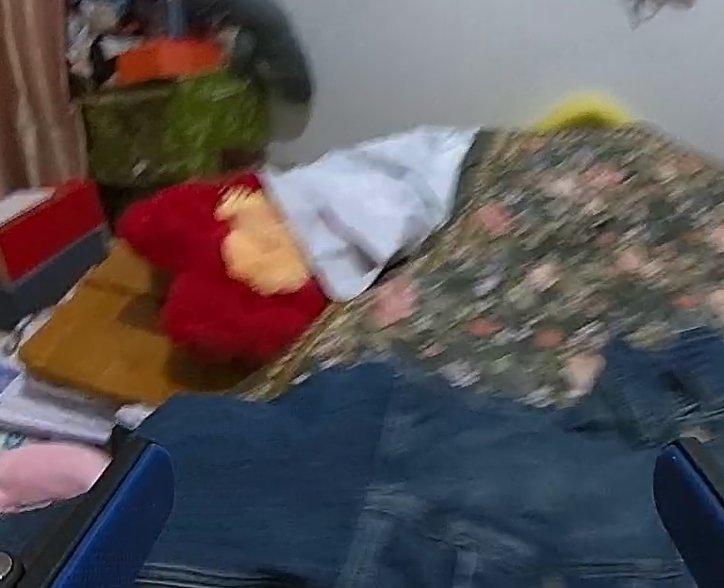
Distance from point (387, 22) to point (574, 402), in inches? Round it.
Somewhere around 57 inches.

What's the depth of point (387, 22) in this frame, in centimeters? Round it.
159 centimeters from the camera.

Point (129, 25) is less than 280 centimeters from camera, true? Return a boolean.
True

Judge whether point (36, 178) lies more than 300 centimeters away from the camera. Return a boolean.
False

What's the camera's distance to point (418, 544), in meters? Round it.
About 0.32 meters.

